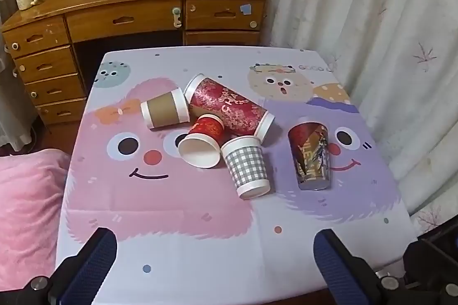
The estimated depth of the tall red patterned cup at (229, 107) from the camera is 0.465 metres.
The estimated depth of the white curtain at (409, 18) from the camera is 0.351 metres.
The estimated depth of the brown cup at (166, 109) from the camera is 0.472 metres.
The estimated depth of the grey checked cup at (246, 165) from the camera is 0.401 metres.
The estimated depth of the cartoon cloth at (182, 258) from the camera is 0.364 metres.
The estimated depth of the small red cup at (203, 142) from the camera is 0.422 metres.
